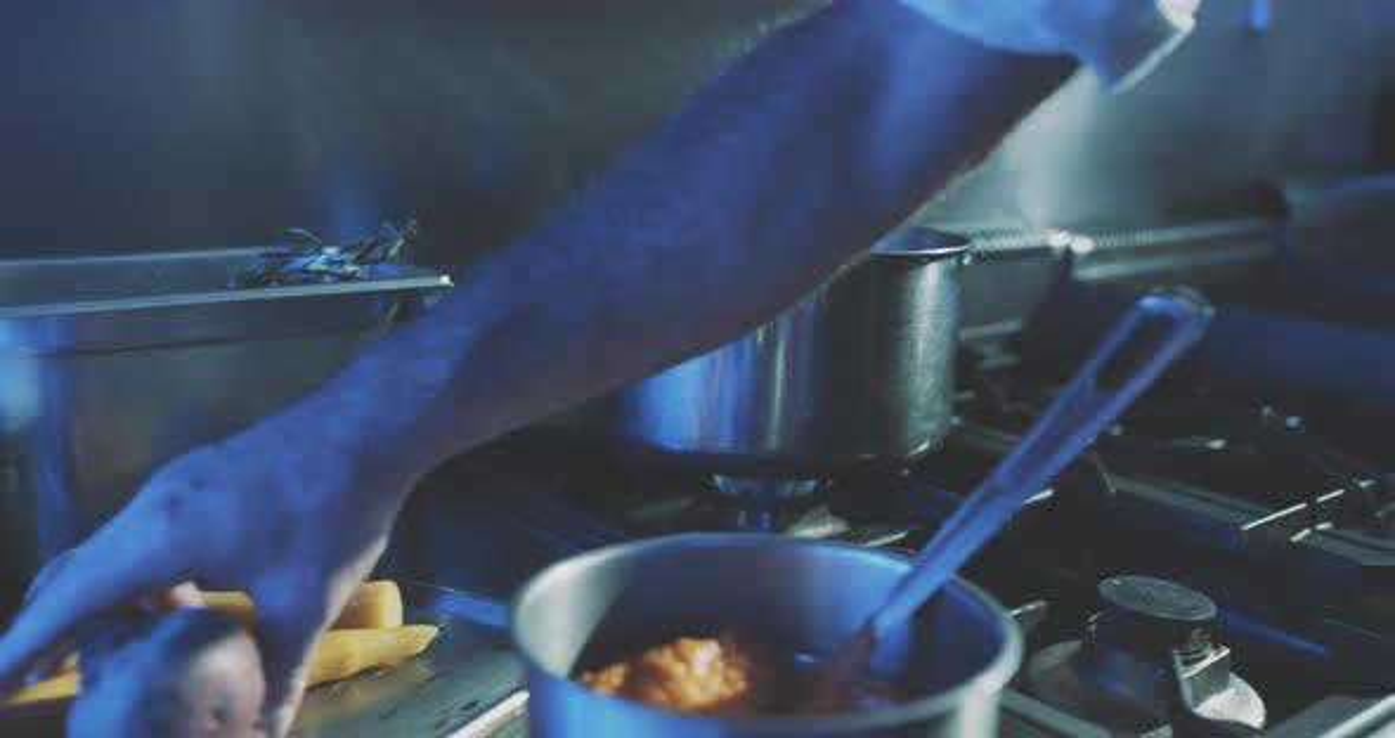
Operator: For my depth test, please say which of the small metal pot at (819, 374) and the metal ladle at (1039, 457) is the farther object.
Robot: small metal pot
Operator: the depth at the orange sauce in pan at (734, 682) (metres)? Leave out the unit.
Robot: 0.740
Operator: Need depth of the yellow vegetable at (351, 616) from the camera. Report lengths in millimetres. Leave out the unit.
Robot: 907
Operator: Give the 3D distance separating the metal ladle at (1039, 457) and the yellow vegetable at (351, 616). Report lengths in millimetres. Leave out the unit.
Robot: 363
